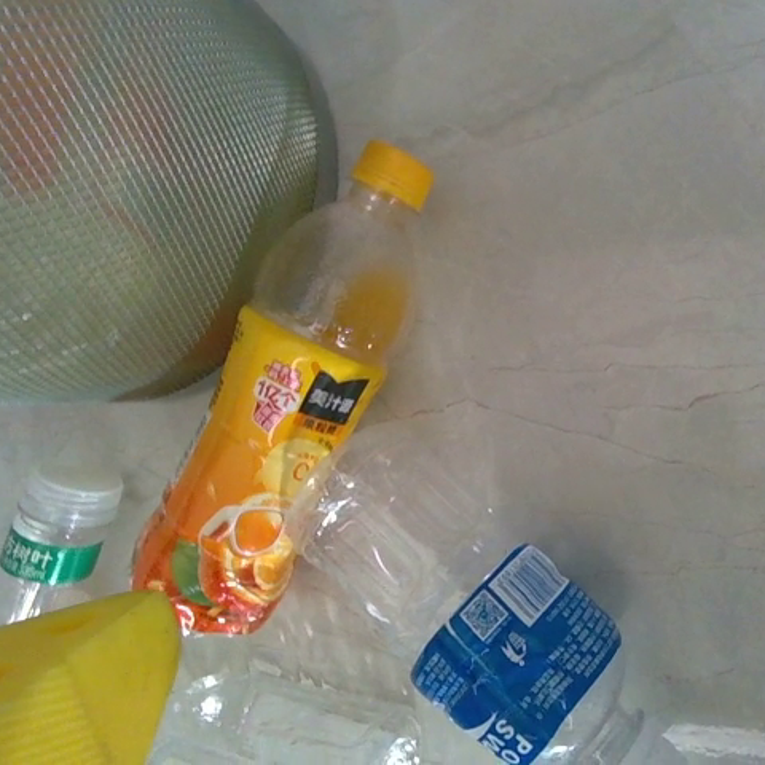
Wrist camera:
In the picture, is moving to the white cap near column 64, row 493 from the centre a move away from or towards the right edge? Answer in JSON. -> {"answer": "away from"}
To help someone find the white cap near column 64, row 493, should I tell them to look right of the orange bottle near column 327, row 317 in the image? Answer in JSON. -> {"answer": "no"}
